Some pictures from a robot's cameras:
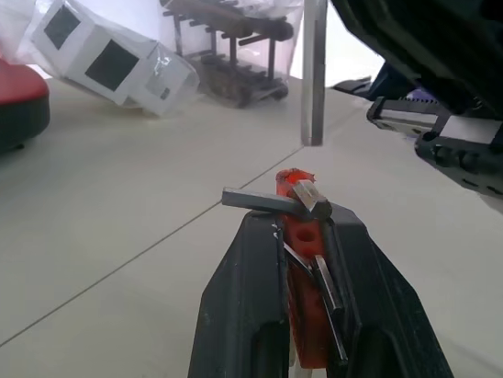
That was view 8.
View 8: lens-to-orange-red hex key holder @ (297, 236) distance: 8.1 cm.
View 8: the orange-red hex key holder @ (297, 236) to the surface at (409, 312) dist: 2.8 cm.
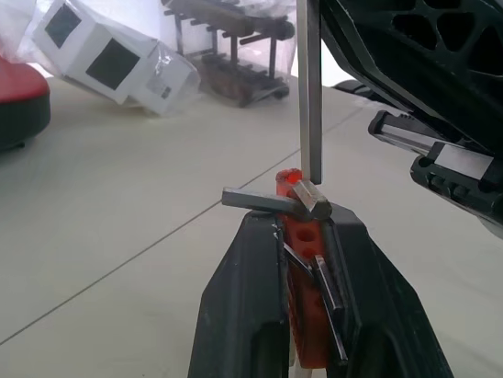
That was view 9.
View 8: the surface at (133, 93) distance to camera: 46.8 cm.
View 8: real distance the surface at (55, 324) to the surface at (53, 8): 35.6 cm.
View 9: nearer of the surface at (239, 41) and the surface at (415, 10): The surface at (415, 10).
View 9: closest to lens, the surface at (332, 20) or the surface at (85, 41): The surface at (332, 20).
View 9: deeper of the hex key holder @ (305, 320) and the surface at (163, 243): The surface at (163, 243).
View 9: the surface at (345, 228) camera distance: 7.4 cm.
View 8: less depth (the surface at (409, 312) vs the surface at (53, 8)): The surface at (409, 312).
